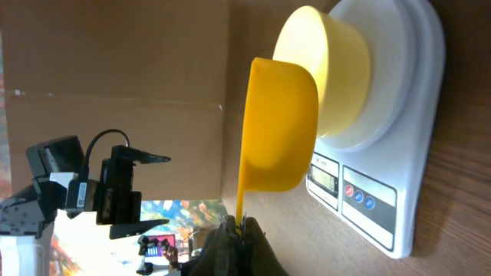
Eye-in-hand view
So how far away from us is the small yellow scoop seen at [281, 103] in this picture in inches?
4 inches
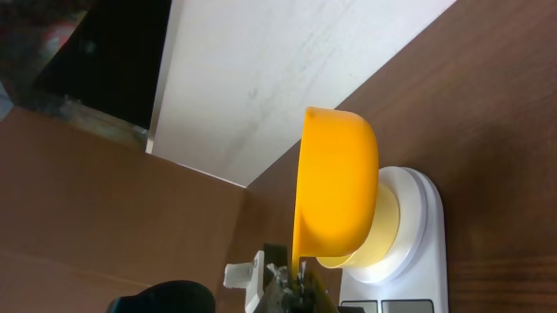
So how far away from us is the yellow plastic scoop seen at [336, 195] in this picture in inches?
4 inches
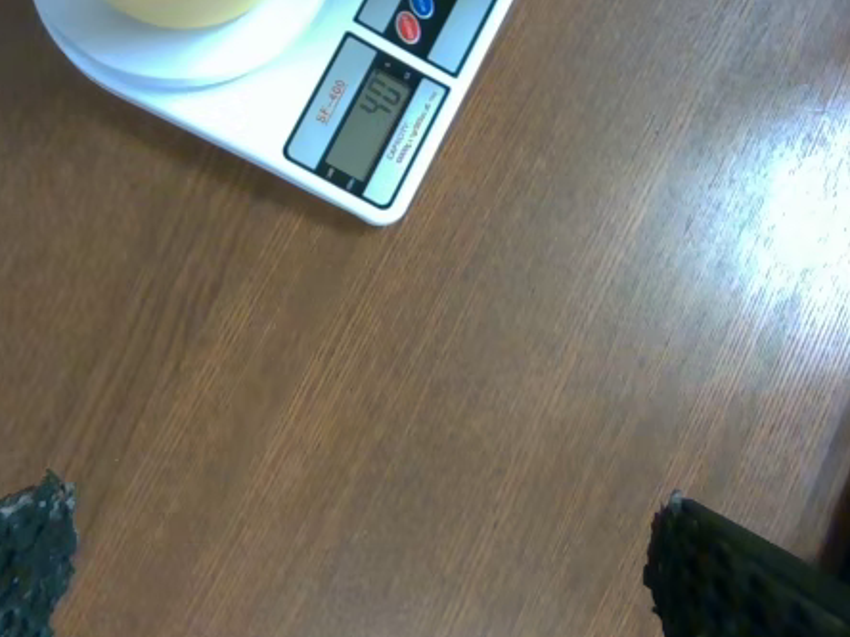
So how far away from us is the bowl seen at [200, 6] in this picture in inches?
9 inches
